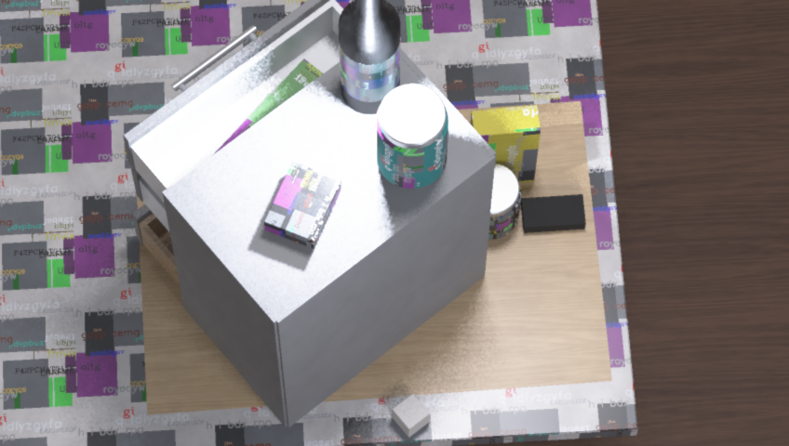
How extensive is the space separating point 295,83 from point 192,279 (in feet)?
0.979

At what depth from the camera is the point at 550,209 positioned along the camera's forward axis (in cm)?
399.1

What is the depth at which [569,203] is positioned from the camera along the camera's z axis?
3.995 m

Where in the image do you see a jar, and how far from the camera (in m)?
(411,137), 3.444 m

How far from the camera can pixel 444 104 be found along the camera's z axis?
3.610 meters

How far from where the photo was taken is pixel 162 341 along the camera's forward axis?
393.9 centimetres

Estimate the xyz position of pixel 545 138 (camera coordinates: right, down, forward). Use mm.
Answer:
(217, -121, 4056)

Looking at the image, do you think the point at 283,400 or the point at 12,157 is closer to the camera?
the point at 283,400

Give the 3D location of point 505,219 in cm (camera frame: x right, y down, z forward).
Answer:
(15.5, -0.5, 393.4)

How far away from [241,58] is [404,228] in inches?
12.51

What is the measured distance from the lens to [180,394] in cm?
391.0

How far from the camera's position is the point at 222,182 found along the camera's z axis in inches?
140.52

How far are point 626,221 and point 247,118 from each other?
4.310ft

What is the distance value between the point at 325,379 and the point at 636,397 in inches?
41.23

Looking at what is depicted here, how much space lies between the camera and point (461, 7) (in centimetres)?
413.4

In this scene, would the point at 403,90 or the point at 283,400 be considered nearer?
the point at 403,90

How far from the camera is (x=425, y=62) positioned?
13.454 feet
